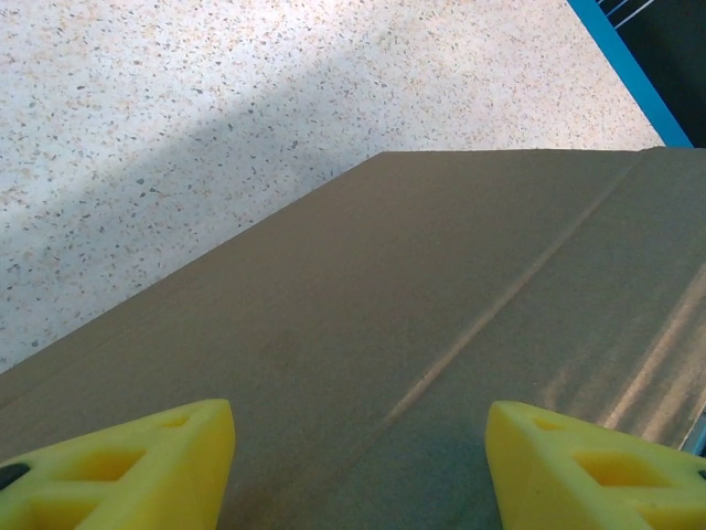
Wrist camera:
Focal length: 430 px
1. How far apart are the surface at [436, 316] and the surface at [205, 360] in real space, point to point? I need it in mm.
78 millimetres or so.
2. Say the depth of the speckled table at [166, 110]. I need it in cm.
The speckled table at [166, 110] sits about 28.6 centimetres away.
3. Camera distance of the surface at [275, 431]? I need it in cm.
That's 10.8 centimetres.
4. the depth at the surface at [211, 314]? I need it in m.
Looks like 0.172 metres.
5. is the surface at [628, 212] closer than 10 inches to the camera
Yep.
